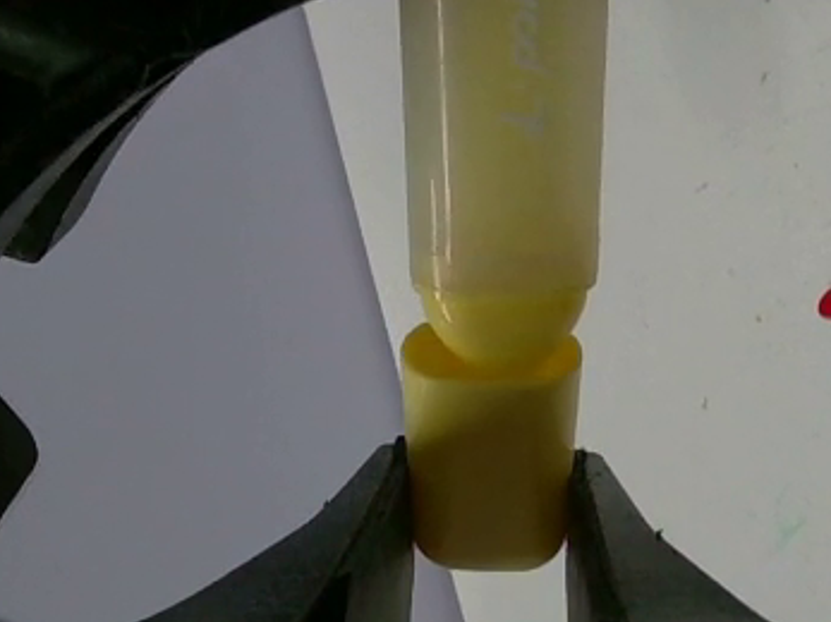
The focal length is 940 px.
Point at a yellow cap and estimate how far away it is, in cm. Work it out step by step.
Location: (492, 460)
Endpoints: (407, 443), (570, 456)
Span in the image = sqrt((570 - 407)**2 + (456 - 443)**2) = 164 px
True span ~ 2.2 cm
Distance = focal length * true span / span in the image = 940 * 2.2 / 164 = 12.6 cm
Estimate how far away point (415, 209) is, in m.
0.114
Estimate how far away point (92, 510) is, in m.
0.599
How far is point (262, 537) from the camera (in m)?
0.652
